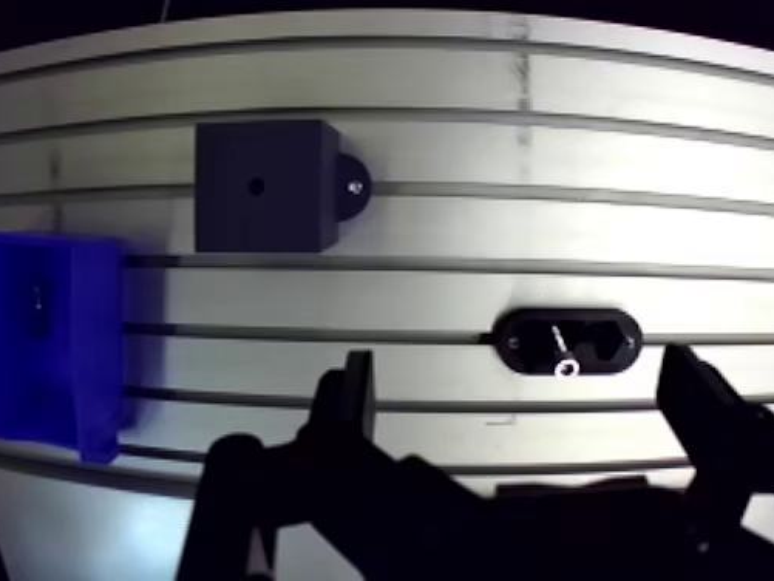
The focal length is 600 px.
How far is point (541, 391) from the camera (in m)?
0.41
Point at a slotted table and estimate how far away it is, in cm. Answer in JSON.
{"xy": [689, 169], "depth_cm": 38.1}
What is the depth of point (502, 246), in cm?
39.2
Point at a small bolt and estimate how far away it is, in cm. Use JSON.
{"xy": [37, 305], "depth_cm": 39.2}
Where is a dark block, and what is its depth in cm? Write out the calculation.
Location: (298, 217)
Edges: (282, 121), (282, 252)
Apparent size = 252 − 121 = 131 px
Actual size ≈ 7.3 cm
Depth = focal length × actual size / apparent size = 600 × 7.3 / 131 = 33.4 cm
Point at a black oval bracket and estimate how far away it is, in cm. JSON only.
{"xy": [607, 332], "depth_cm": 37.7}
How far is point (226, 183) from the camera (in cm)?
31.8
